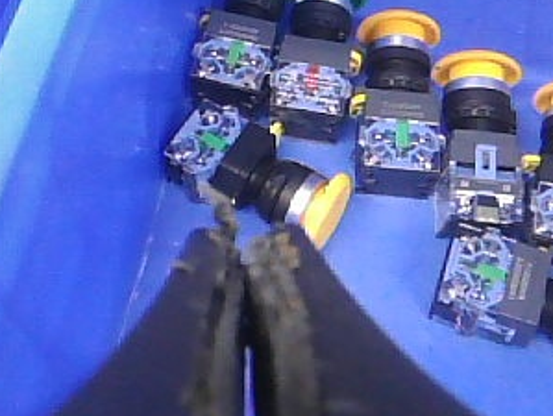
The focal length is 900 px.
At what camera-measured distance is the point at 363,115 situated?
39.5cm

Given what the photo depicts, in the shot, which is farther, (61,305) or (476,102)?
(476,102)

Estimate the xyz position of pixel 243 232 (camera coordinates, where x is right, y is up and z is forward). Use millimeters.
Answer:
(-14, -10, 396)

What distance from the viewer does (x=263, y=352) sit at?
10.4cm

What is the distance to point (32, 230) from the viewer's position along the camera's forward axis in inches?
10.20

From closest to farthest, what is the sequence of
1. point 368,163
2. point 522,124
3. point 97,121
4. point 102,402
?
point 102,402 → point 97,121 → point 368,163 → point 522,124

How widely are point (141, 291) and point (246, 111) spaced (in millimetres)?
89

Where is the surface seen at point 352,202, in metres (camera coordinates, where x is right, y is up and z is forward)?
(0.033, 0.003, 0.405)

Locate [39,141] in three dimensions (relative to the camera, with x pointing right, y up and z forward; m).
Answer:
(-0.066, 0.018, 0.251)

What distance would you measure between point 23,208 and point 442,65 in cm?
21.8

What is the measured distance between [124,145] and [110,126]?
2.6 centimetres

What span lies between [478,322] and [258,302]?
27.4 cm

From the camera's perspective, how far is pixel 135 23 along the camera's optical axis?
320 millimetres

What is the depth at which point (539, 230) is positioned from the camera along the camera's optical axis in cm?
37.3

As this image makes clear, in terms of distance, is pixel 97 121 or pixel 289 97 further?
pixel 289 97

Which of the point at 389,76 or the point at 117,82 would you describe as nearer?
the point at 117,82

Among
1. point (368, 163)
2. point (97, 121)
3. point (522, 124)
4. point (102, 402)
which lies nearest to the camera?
point (102, 402)

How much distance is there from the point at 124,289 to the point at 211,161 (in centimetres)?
6.3

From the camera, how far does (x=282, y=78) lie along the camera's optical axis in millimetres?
398

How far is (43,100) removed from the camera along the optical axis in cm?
24.9

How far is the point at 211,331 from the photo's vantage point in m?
0.094

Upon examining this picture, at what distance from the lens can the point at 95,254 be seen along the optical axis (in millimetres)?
325

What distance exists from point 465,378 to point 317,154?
0.112 m
